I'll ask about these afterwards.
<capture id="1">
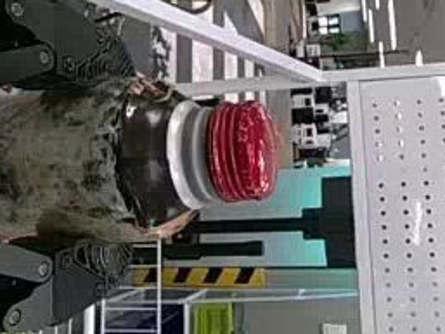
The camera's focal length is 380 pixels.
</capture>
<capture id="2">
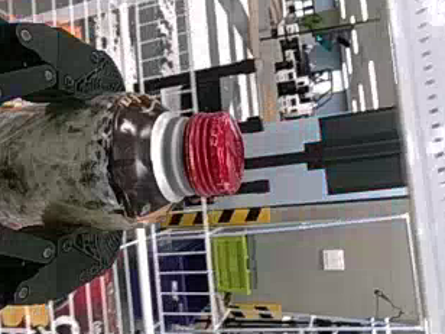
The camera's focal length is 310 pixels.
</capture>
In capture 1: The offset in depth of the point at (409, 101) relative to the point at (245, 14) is -5.0 meters.
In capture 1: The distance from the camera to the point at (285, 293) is 2.0 meters.
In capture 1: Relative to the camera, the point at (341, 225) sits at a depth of 1.3 meters.
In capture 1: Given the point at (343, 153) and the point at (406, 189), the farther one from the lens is the point at (343, 153).
